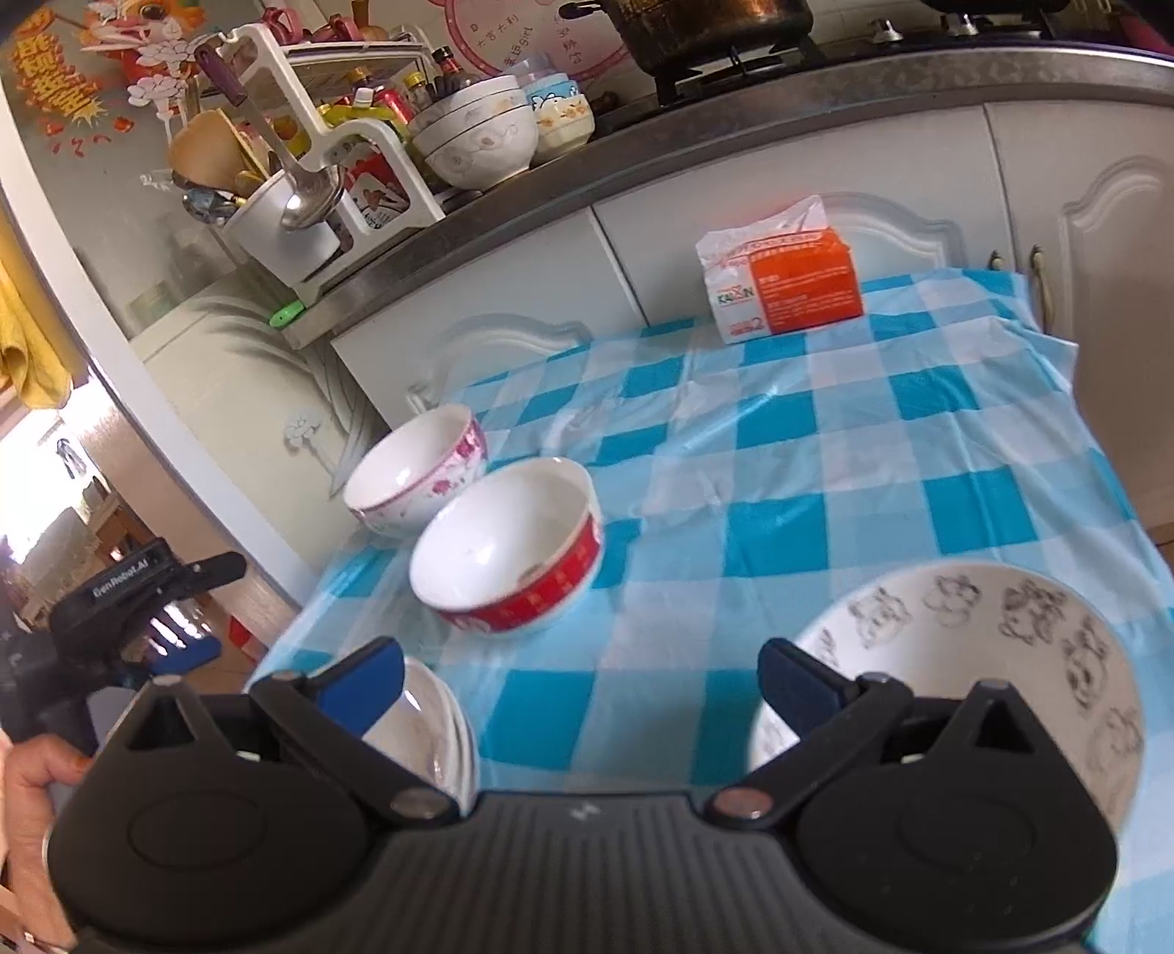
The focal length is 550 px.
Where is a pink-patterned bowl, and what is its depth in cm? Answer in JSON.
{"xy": [425, 442], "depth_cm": 45.6}
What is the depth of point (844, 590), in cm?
22.6
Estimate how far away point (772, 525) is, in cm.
27.4
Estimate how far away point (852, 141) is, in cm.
35.0
